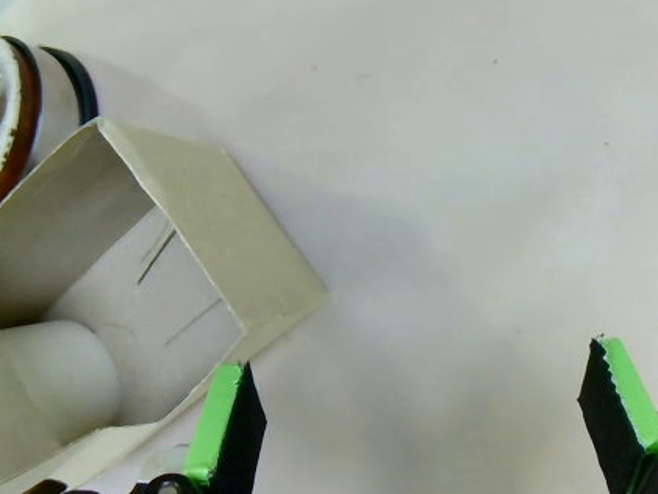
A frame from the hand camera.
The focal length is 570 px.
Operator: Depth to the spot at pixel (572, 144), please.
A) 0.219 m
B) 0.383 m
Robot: A
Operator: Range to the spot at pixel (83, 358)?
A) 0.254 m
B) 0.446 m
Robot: A
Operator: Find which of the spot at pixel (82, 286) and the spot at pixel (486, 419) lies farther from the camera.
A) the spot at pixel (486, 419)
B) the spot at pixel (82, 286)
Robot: B
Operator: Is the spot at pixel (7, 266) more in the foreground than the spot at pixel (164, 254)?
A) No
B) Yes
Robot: B
